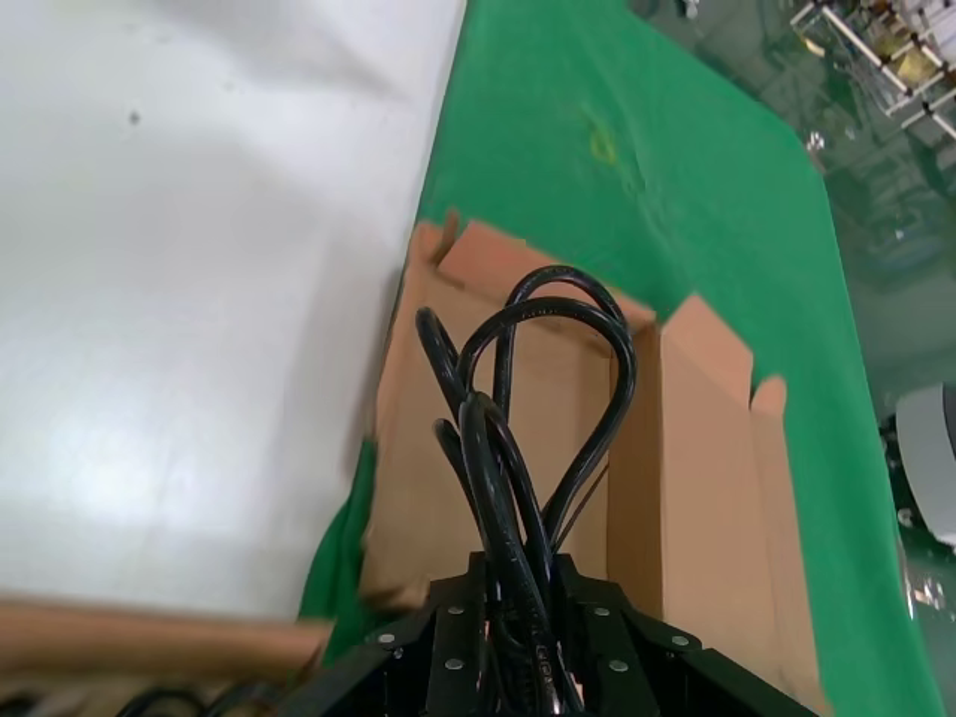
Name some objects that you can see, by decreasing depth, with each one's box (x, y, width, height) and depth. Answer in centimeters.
metal wire rack: [790, 0, 166, 139]; 370.7 cm
green cloth: [420, 0, 523, 717]; 59.4 cm
open cardboard box: [361, 221, 467, 492]; 41.9 cm
green cloth: [300, 441, 78, 222]; 31.7 cm

